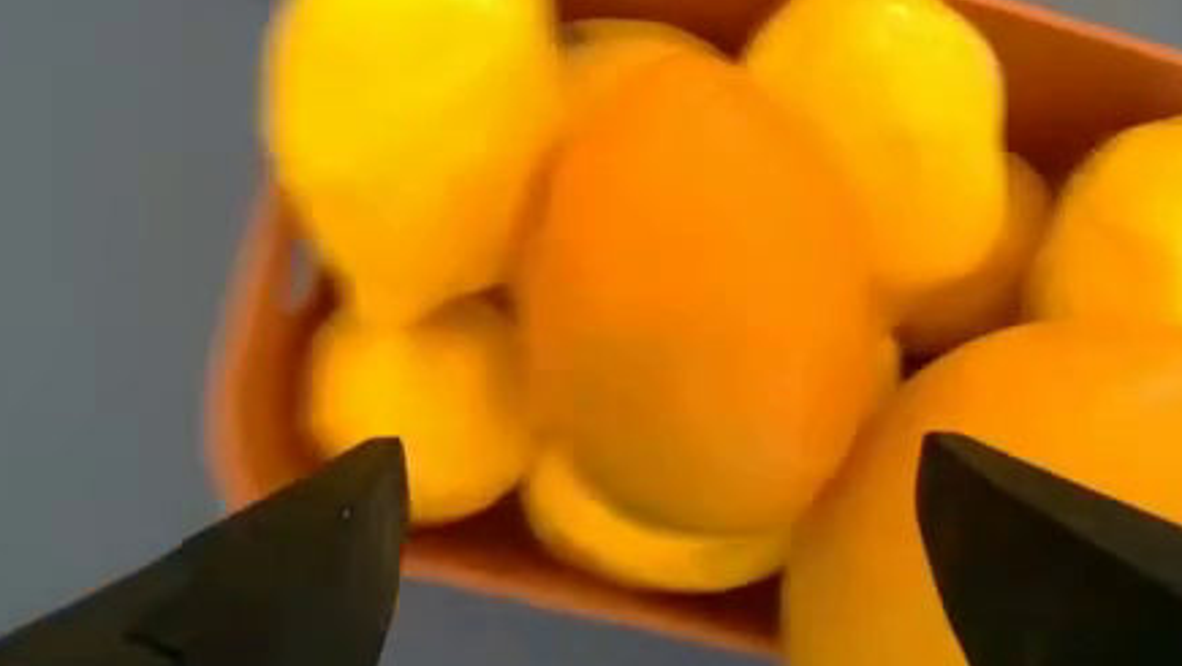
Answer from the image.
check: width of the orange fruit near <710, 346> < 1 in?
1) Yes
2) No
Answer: 2
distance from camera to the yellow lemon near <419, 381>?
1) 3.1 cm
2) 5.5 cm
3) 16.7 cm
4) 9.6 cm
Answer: 3
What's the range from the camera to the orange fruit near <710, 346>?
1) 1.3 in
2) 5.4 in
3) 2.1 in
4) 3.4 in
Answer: 2
